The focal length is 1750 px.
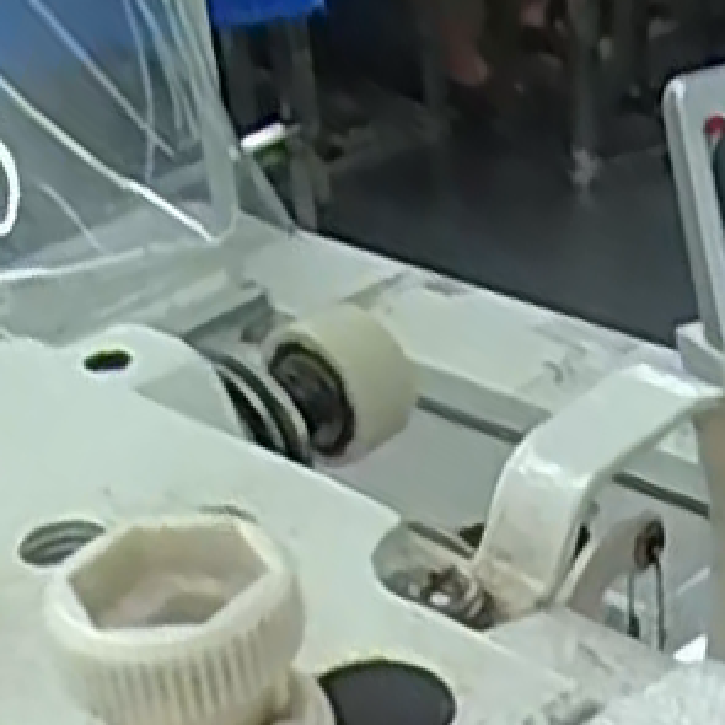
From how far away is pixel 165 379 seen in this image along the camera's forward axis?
20.8cm

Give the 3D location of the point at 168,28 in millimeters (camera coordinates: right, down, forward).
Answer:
(-112, -195, 1030)

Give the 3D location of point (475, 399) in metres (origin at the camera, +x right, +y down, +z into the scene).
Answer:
(0.047, 0.015, 0.732)

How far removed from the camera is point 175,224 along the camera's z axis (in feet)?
3.112

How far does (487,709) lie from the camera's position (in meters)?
0.139

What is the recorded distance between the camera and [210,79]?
1054mm

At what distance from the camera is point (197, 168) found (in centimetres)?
109.6

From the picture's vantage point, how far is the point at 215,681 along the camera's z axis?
115mm

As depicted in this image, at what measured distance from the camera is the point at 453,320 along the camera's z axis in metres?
1.086

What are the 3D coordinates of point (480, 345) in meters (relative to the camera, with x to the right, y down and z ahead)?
(0.072, -0.011, 1.067)

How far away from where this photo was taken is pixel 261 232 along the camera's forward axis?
1.080 metres

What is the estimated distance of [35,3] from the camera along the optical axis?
3.108 ft

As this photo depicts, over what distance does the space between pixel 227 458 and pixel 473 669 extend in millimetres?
45

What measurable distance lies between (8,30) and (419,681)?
836mm
